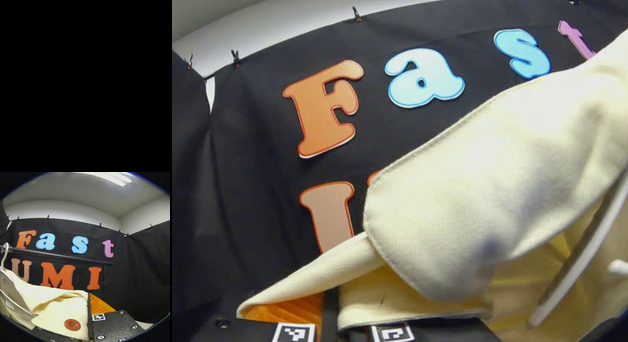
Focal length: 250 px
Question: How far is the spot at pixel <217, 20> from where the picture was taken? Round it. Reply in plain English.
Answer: Its depth is about 88 centimetres.

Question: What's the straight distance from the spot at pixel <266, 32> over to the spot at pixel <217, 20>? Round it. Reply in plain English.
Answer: I get 57 centimetres.

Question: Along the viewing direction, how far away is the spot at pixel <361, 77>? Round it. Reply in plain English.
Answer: Its depth is about 67 centimetres.

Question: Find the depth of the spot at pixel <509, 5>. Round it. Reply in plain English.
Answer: 65 centimetres or so.

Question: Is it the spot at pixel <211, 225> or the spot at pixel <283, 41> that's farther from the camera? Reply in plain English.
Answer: Looks like the spot at pixel <283, 41>.

